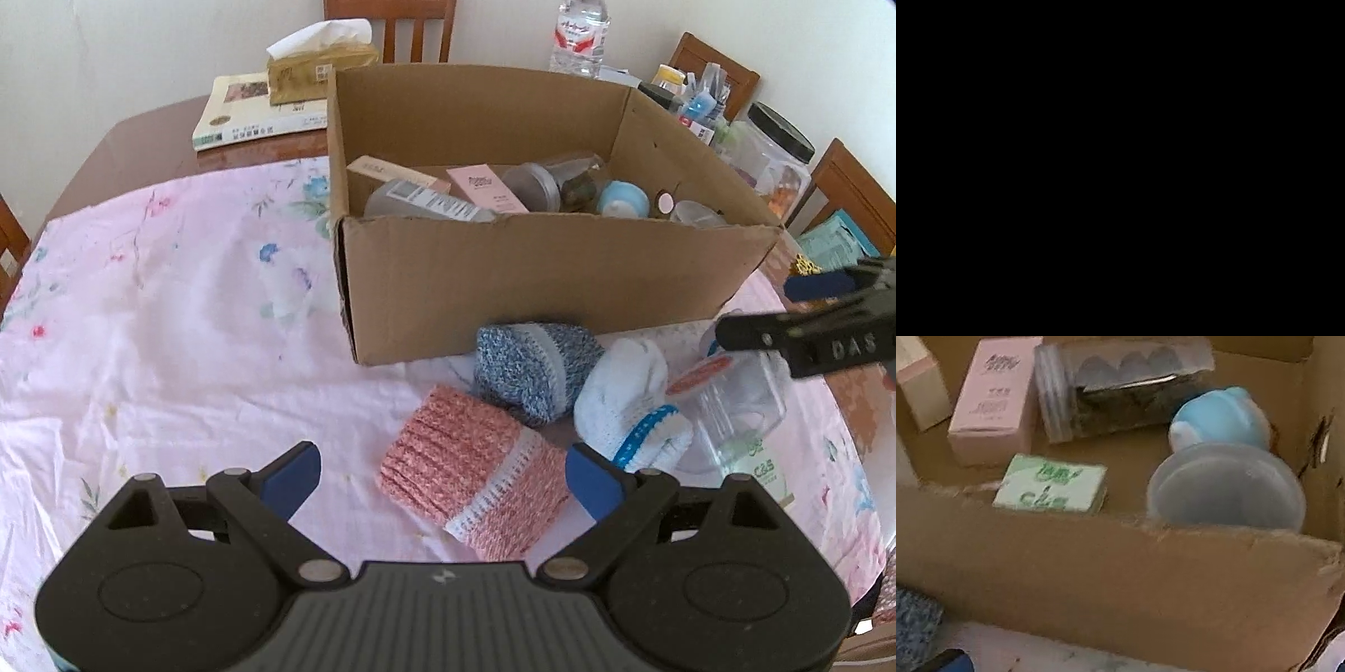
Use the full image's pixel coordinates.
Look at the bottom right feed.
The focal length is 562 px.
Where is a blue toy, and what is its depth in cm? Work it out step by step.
Pixel: (1221, 420)
Endpoints: (1173, 419), (1266, 419)
Span in the image = 1266 − 1173 = 93 px
Real span ≈ 4.4 cm
Distance = focal length × real span / span in the image = 562 × 4.4 / 93 = 26.6 cm
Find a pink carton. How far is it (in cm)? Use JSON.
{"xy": [995, 398], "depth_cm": 27.7}
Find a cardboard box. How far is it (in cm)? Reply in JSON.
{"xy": [1101, 578], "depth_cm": 16.4}
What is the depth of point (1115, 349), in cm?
27.1
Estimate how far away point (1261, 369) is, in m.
0.333
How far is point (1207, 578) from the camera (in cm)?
15.2
